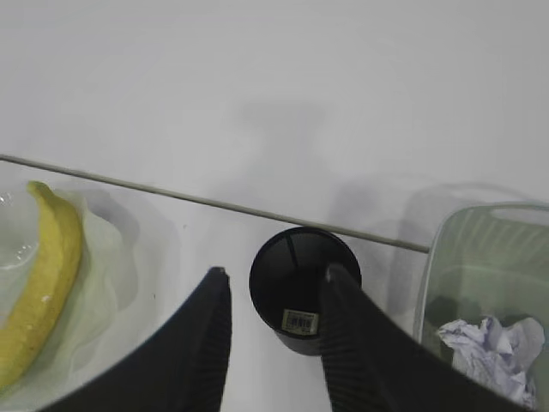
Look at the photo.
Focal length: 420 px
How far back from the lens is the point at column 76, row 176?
20.2 inches.
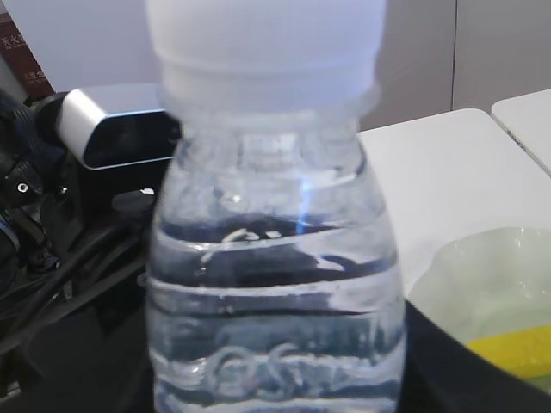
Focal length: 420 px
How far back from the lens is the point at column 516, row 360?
14.4 inches.
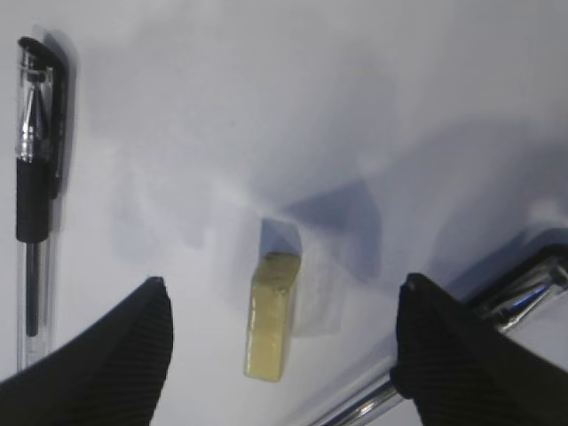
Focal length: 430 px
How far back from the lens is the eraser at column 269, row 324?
4.9 inches.
